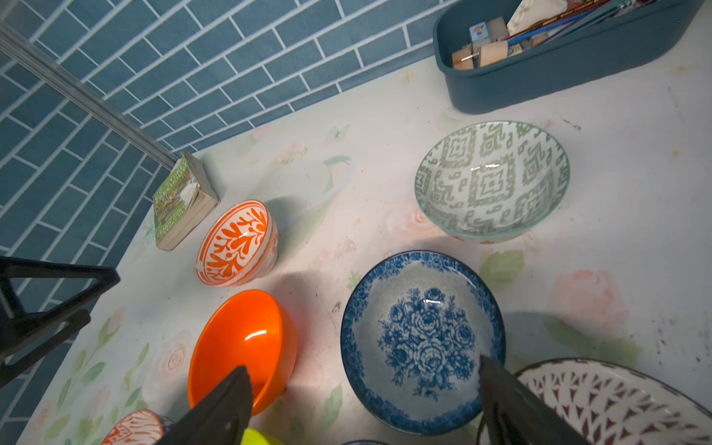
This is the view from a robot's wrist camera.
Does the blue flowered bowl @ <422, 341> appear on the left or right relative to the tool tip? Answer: Looks like right.
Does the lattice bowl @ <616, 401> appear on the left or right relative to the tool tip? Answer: Looks like right.
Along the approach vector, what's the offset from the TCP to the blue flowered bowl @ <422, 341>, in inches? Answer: 3.7 in forward.
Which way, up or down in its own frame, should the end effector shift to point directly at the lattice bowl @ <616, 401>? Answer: You'd move down.
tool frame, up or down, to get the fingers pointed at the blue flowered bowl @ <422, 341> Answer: You'd move down.
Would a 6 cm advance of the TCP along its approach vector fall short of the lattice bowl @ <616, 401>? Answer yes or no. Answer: No
